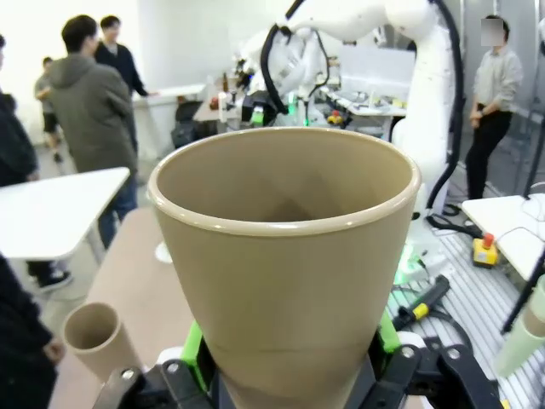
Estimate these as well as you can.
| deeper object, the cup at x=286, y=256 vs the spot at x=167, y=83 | the spot at x=167, y=83 |
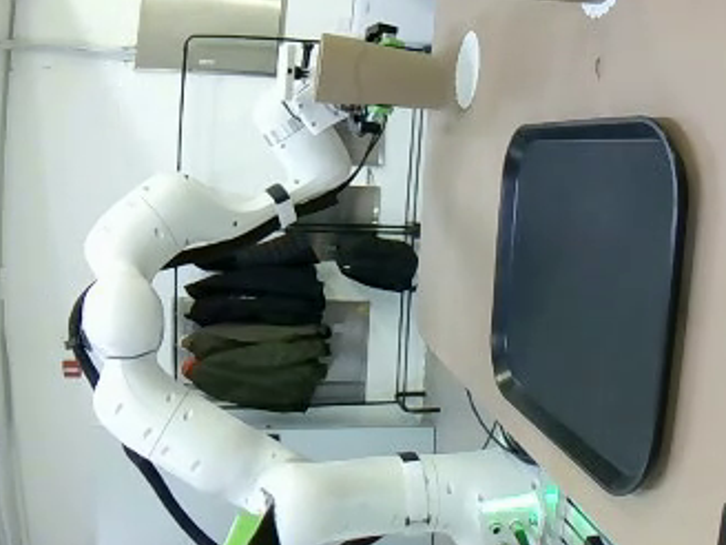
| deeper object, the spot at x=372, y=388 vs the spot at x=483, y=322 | the spot at x=372, y=388 |
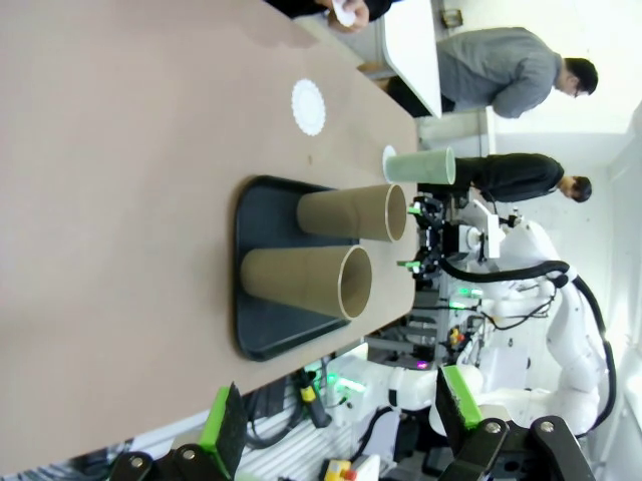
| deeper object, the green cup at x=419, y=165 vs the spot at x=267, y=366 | the green cup at x=419, y=165 |
